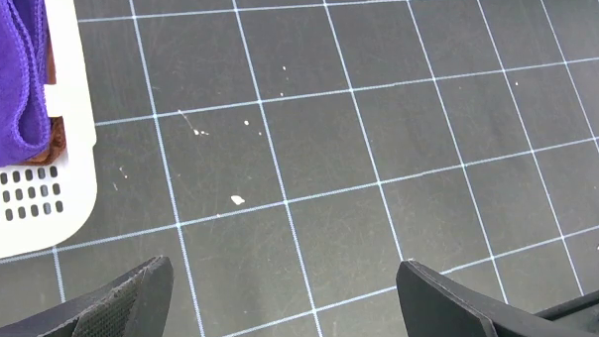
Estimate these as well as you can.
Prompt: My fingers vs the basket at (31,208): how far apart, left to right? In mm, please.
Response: 216 millimeters left

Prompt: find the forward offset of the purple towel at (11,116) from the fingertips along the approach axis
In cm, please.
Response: 14.1 centimeters

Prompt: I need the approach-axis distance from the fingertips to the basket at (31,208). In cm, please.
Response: 13.7 centimeters

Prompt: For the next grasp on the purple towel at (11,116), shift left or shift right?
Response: left

